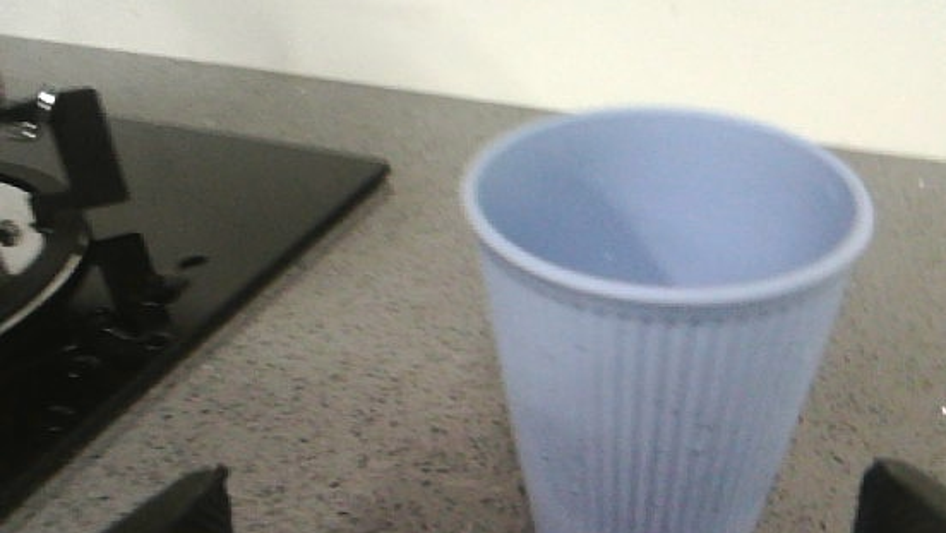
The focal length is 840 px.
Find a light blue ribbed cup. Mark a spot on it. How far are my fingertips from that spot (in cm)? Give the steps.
Where the fingertips would meet: pixel (559, 525), depth ≈ 11.7 cm
Light blue ribbed cup: pixel (662, 367), depth ≈ 15.2 cm
Forward = object depth - fingertip depth = 15.2 - 11.7 = 3.5 cm
Right of the fingertips ≈ 1.9 cm
Down from the fingertips ≈ -1.9 cm
Distance = √(forward² + right² + down²) = √(3.5² + 1.9² + (-1.9)²) = 4.4 cm
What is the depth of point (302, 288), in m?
0.34
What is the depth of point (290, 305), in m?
0.33
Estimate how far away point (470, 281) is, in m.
0.34
